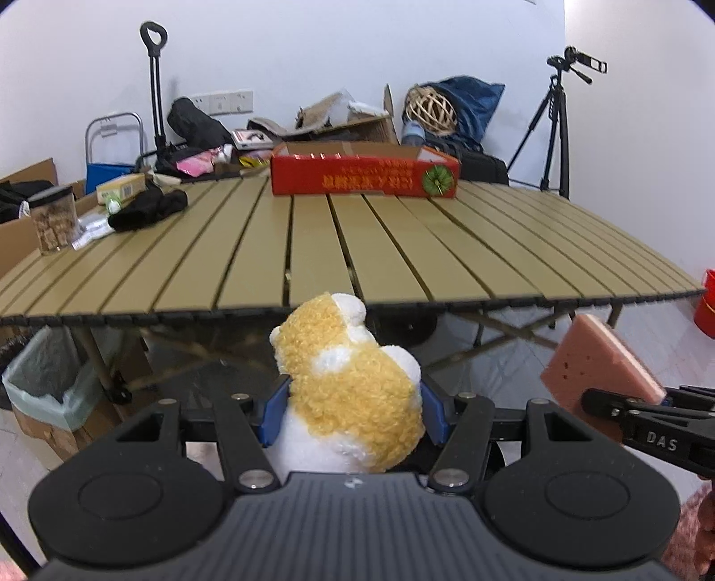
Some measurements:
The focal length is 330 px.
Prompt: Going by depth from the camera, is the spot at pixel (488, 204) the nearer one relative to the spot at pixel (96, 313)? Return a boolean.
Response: False

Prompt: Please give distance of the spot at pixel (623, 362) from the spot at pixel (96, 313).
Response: Roughly 42.9 centimetres.

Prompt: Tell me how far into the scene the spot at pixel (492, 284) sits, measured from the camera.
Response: Roughly 30.2 centimetres from the viewpoint.

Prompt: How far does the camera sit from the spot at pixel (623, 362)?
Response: Looks like 17.4 centimetres.

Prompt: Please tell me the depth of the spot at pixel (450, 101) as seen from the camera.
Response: Approximately 102.6 centimetres.

